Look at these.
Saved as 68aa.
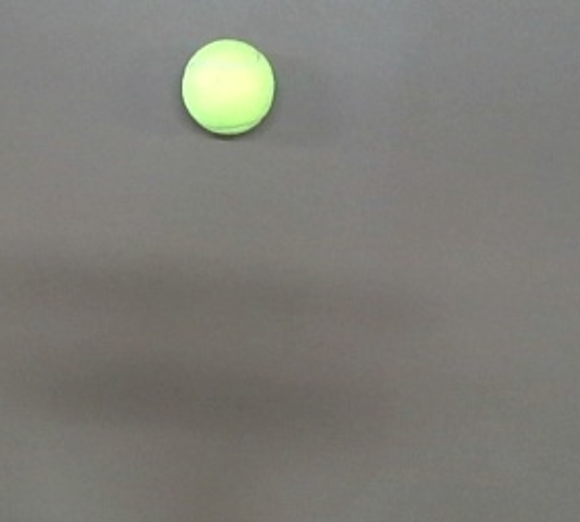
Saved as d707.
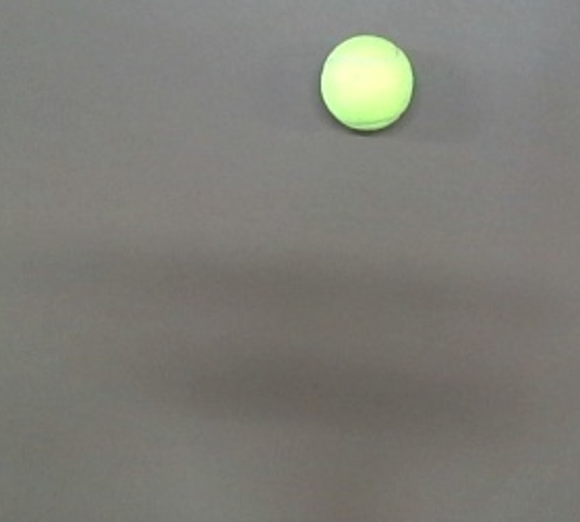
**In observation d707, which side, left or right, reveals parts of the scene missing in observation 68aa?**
Left.

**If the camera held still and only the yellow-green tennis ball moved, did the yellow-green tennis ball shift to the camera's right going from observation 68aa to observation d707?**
Yes.

